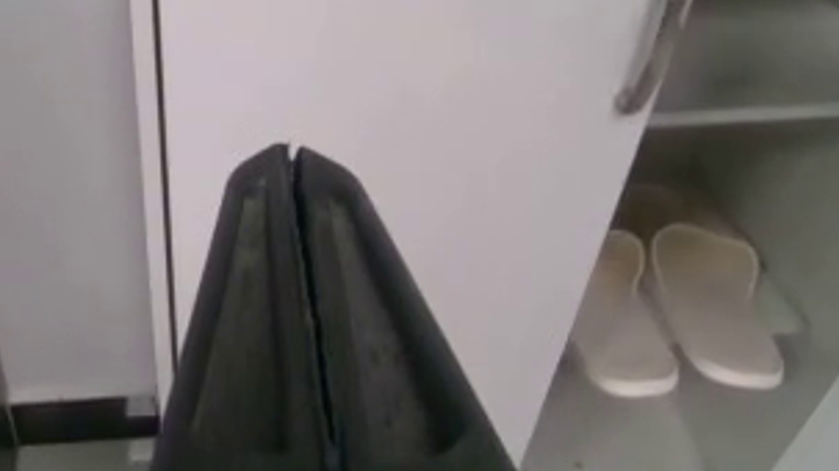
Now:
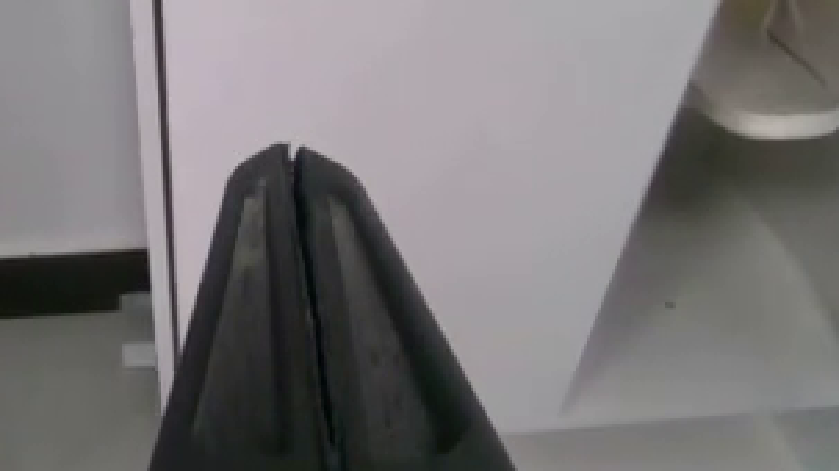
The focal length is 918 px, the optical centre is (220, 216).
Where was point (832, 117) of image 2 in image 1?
[670, 381]
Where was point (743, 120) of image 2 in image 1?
[605, 380]
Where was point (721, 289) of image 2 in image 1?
[621, 452]
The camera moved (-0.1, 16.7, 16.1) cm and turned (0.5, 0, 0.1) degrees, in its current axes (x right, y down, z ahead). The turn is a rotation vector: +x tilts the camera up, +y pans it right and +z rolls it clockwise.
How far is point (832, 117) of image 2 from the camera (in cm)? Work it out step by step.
Same point in image 1: (670, 381)
Lens distortion: small
Without the rotation = (670, 381) rotated by (-0.5, 0, -0.1) degrees = (671, 388)
Shift in y = 388 - 117 = 271 px
Pixels from centre = 388 - 216 = 172 px
Depth = (focal length * move down - pixels from centre * move ahead) / shift = (918 * 16.7 - 172 * 16.1) / 271 = (15330.6 - 2769.2) / 271 = 12561.4 / 271 = 46.4 cm
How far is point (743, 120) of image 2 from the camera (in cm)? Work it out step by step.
Same point in image 1: (605, 380)
Lens distortion: small
Without the rotation = (605, 380) rotated by (-0.5, 0, -0.1) degrees = (606, 388)
Shift in y = 388 - 120 = 268 px
Pixels from centre = 388 - 216 = 172 px
Depth = (focal length * move down - pixels from centre * move ahead) / shift = (918 * 16.7 - 172 * 16.1) / 268 = (15330.6 - 2769.2) / 268 = 12561.4 / 268 = 46.9 cm
